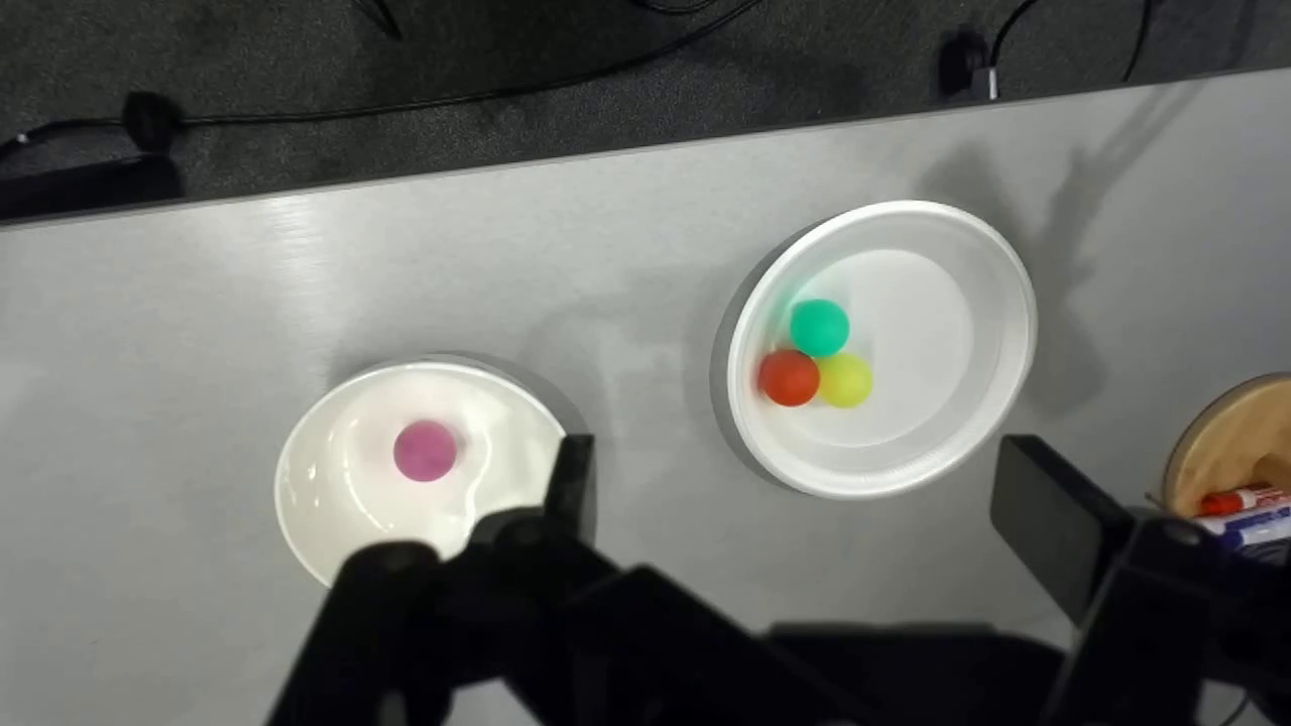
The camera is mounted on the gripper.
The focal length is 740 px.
**Question:** A vertical partition drawn in the image halfway between the pink ball @ column 425, row 451 and the yellow ball @ column 845, row 379 splits the picture in two. Which part holds the yellow ball @ column 845, row 379: left or right?
1. right
2. left
**Answer:** 1

**Question:** If this photo were rotated a quarter turn counterclockwise, would the yellow ball @ column 845, row 379 end up below or above the pink ball @ column 425, row 451?
1. above
2. below
**Answer:** 1

